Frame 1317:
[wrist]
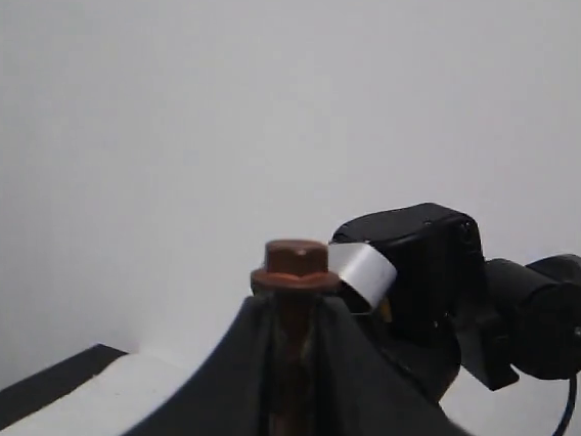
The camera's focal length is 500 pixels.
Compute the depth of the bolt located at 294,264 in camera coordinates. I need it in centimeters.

11.8 centimetres

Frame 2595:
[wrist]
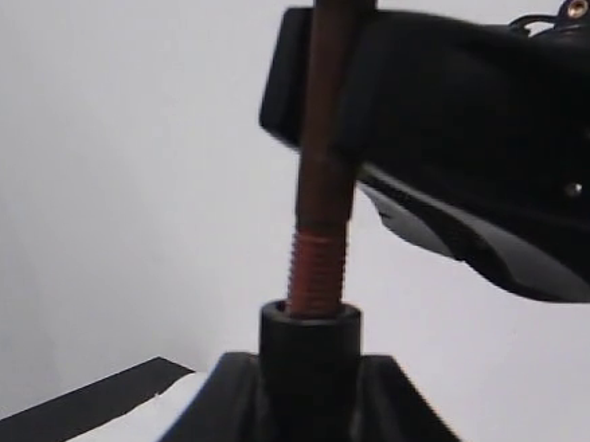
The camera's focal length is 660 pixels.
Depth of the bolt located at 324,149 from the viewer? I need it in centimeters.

10.2 centimetres

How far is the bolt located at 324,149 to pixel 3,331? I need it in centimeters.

103.2 centimetres

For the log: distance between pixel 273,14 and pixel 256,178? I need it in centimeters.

18.2 centimetres

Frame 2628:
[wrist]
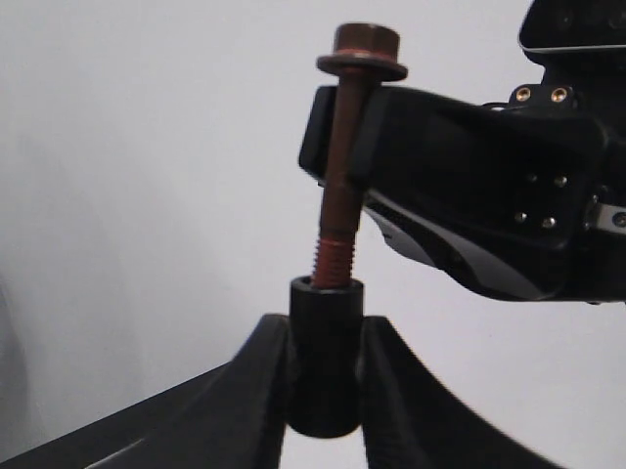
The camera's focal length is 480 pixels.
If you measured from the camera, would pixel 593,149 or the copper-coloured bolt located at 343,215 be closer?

the copper-coloured bolt located at 343,215

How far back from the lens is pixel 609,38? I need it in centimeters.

17.6 centimetres

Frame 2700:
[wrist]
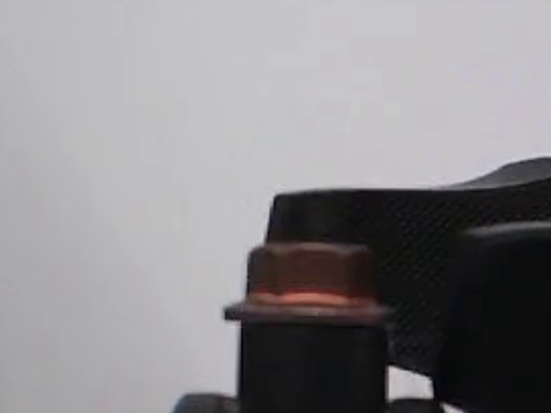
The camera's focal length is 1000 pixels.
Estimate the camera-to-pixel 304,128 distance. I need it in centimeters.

78.4 centimetres

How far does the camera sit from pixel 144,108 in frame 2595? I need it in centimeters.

82.0 centimetres

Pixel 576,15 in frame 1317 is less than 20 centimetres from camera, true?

nope

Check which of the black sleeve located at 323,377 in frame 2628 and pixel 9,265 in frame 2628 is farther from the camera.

pixel 9,265 in frame 2628

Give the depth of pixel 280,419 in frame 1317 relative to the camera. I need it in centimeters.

11.4 centimetres

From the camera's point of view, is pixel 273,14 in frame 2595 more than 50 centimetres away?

yep

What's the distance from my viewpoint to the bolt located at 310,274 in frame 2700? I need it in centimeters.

11.0 centimetres

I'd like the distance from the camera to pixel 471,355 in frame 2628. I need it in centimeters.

66.6 centimetres

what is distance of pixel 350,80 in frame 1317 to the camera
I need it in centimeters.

60.6 centimetres

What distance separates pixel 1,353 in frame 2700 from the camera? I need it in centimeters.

101.9 centimetres

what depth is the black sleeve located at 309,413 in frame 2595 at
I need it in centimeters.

10.2 centimetres

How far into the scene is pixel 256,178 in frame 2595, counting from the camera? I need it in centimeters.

76.6 centimetres

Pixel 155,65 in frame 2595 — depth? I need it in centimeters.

80.0 centimetres

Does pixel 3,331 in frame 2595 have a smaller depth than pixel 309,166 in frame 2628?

nope

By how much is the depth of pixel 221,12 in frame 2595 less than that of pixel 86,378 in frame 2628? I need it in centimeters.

32.9 centimetres

